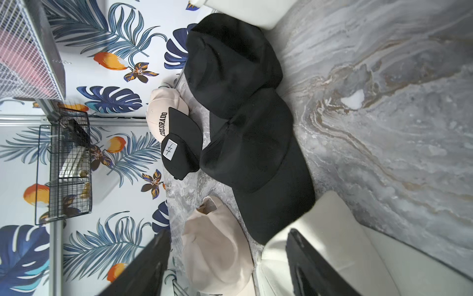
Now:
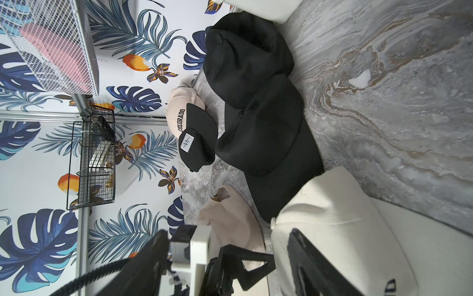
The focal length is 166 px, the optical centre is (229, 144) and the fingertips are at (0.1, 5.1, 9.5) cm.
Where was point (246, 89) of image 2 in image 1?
[231, 100]
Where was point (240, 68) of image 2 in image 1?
[224, 79]
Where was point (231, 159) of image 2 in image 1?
[216, 176]
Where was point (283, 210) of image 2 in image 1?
[270, 243]
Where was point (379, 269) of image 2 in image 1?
out of view
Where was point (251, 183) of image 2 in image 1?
[238, 198]
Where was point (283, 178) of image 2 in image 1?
[271, 196]
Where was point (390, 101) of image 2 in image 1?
[384, 126]
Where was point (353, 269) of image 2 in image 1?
out of view
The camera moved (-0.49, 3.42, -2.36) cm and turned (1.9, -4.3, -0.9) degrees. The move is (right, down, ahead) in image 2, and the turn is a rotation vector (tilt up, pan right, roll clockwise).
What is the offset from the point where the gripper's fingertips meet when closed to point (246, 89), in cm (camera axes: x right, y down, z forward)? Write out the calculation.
Match in image 1: (231, 100)
Lens distortion: small
Without the rotation = (231, 100) rotated by (-1.9, 4.3, 0.9) degrees = (244, 106)
Shift in y = 106 - 89 = 17 px
Pixels from centre = 106 - 144 = -38 px
Depth = (focal length * move down - pixels from centre * move ahead) / shift = (166 * 3.42 - (-38) * (-2.36)) / 17 = (567.72 - 89.68) / 17 = 478.04 / 17 = 28.1 cm
Right of the camera ~ 2.9 cm
Down from the camera ~ -8.8 cm
From the fingertips = (right, down, depth) - fingertips = (2.9, -8.8, 28.1) - (0.1, 5.1, 9.5) = (2.8, -13.9, 18.6) cm
Between the fingers? no
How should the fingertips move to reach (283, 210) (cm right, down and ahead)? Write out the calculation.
Match in image 1: (270, 243)
Lens distortion: small
Without the rotation = (270, 243) rotated by (-1.9, 4.3, 0.9) degrees = (283, 254)
Shift in y = 254 - 210 = 44 px
Pixels from centre = 254 - 144 = 110 px
Depth = (focal length * move down - pixels from centre * move ahead) / shift = (166 * 3.42 - 110 * (-2.36)) / 44 = (567.72 - (-259.6)) / 44 = 827.32 / 44 = 18.8 cm
Right of the camera ~ 6.2 cm
Down from the camera ~ 6.9 cm
From the fingertips = (right, down, depth) - fingertips = (6.2, 6.9, 18.8) - (0.1, 5.1, 9.5) = (6.1, 1.8, 9.3) cm
Between the fingers? no
